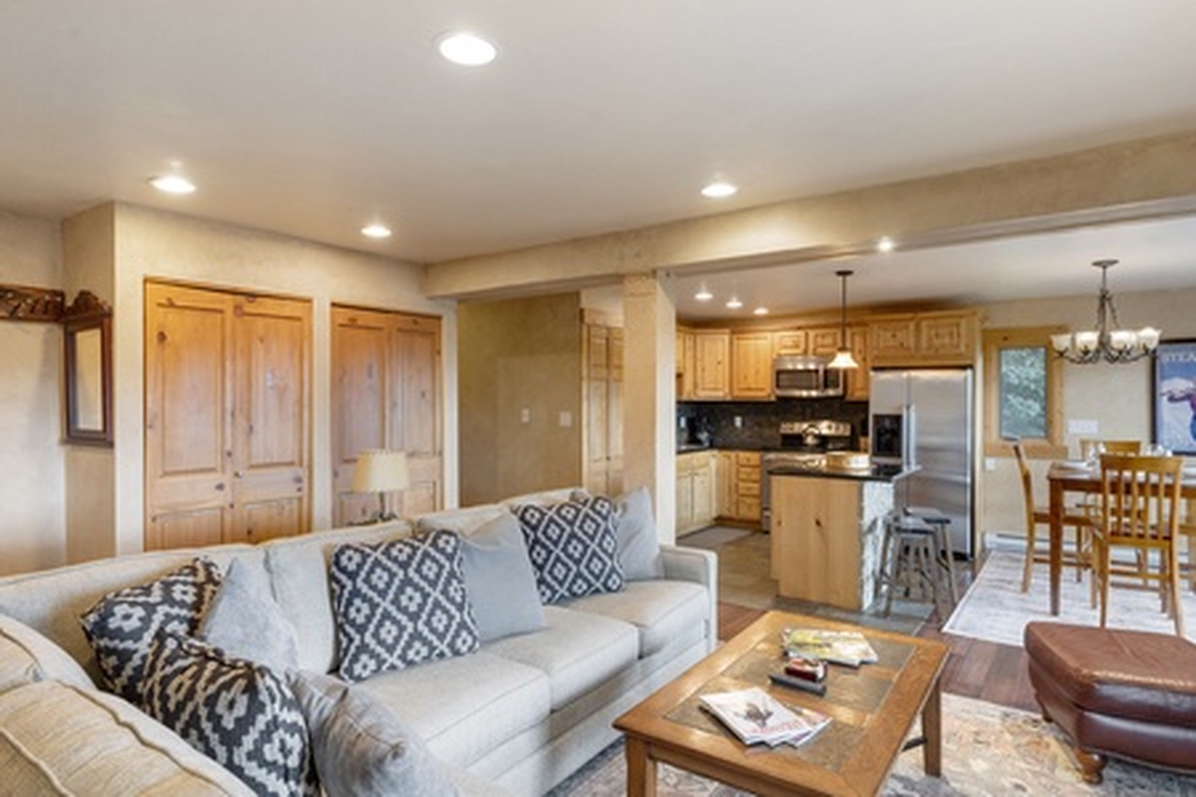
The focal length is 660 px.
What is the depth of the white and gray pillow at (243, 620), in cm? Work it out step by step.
Edges: (253, 552), (253, 663)
Physical span ≈ 27.9 cm
Span in pixels = 663 - 552 = 111 px
Depth = focal length · physical span / span in pixels = 660 · 27.9 / 111 = 165.9 cm
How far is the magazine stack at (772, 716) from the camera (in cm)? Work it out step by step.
Edges: (702, 694), (809, 741)
Physical span ≈ 32.6 cm
Span in pixels = √((809 - 702)² + (741 - 694)²) = 117 px
Depth = focal length · physical span / span in pixels = 660 · 32.6 / 117 = 183.9 cm
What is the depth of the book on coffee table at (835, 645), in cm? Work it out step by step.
Edges: (781, 643), (876, 651)
Physical span ≈ 33.4 cm
Span in pixels = √((876 - 781)² + (651 - 643)²) = 95 px
Depth = focal length · physical span / span in pixels = 660 · 33.4 / 95 = 232.0 cm
